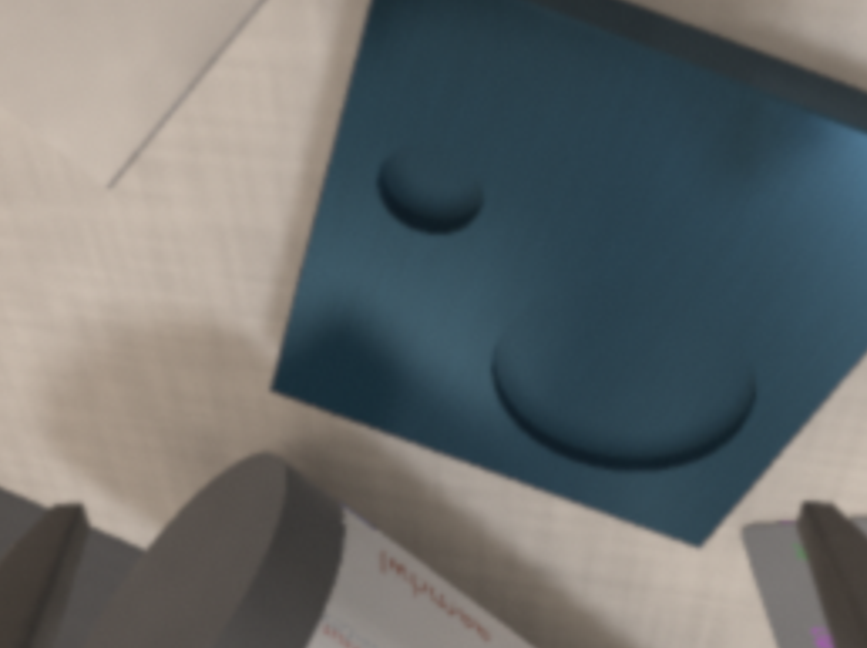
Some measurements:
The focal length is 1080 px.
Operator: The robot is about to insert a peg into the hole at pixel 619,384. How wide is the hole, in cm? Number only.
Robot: 4.3
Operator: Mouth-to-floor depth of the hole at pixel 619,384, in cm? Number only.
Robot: 0.3
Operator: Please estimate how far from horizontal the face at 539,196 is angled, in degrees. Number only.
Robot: 0
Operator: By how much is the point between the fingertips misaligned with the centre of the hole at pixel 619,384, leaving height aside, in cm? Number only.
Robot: 3.0
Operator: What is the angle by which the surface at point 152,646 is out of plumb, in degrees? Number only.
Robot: 0
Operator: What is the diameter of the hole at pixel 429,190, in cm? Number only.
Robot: 1.6
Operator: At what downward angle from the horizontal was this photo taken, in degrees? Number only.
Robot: 47
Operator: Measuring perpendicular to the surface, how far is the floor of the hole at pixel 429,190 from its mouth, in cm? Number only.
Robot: 0.4
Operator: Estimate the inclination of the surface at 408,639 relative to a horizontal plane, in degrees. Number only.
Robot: 89
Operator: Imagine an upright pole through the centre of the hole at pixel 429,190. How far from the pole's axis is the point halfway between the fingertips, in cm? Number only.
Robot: 1.6
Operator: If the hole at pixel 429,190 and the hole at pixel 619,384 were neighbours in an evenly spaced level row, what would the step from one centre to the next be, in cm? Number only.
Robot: 4.6
